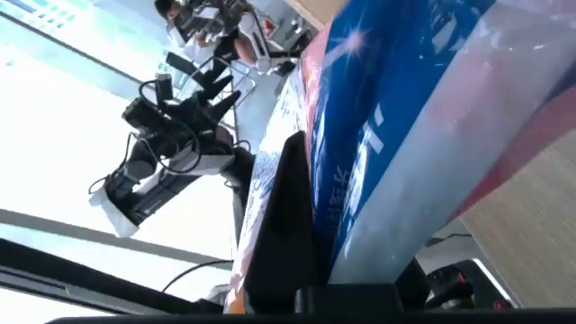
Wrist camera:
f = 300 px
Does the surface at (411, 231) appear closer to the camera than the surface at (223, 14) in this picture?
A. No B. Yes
B
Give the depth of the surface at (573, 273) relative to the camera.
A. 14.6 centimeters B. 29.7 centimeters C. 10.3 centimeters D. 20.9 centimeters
B
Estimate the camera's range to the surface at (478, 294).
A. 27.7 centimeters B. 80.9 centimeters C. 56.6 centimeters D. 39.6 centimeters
B
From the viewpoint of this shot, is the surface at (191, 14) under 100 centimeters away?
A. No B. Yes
A
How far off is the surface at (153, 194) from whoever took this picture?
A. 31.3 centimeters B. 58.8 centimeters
B
